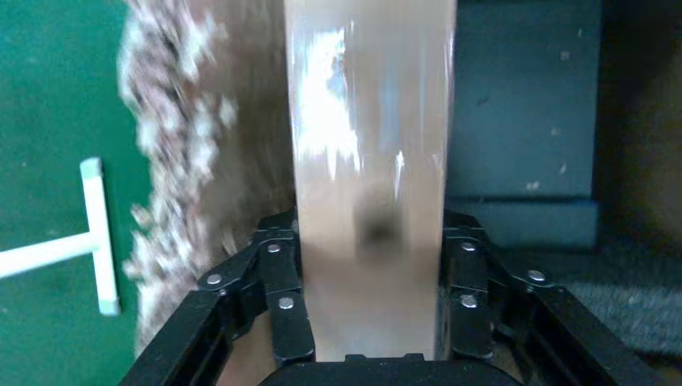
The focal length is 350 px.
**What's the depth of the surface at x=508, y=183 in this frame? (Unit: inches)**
Around 13.2 in

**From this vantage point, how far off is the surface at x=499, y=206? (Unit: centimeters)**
Around 34.0 cm

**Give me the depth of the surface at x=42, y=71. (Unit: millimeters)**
Around 406 mm

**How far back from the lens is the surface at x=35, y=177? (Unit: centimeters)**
Around 43.9 cm

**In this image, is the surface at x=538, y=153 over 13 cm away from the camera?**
Yes

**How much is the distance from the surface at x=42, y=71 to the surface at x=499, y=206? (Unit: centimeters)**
Around 53.2 cm

